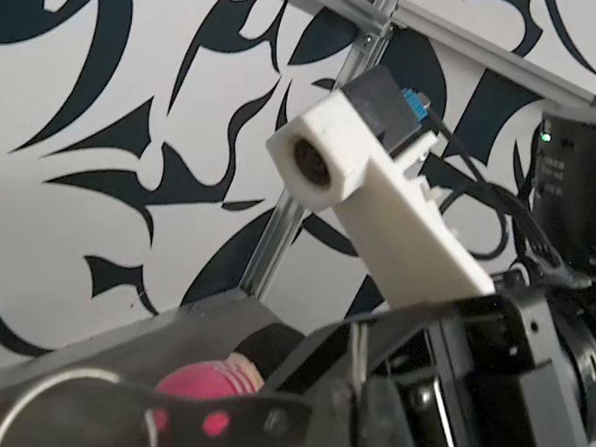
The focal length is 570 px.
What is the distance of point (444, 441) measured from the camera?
0.554 feet

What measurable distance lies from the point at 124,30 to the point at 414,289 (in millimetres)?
371

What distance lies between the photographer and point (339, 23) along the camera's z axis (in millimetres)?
749

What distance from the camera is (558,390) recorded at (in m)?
0.166

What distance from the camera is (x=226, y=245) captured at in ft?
2.705

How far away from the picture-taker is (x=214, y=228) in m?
0.774

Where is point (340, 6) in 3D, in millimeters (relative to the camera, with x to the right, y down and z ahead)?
(55, -254, 675)

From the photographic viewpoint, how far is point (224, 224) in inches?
31.10

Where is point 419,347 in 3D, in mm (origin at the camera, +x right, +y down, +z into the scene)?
(36, 31, 171)

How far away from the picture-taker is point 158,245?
2.275 feet

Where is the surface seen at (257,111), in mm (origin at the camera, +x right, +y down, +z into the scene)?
(-47, -135, 711)

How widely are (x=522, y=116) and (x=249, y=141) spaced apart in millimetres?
366

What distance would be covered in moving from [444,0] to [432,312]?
69.4cm

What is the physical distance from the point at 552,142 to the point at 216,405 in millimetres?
153

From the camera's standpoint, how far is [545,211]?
229mm

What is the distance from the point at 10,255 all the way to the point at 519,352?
46.6 centimetres

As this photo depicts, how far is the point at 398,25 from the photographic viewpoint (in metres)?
0.793

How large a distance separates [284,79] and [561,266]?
542 millimetres
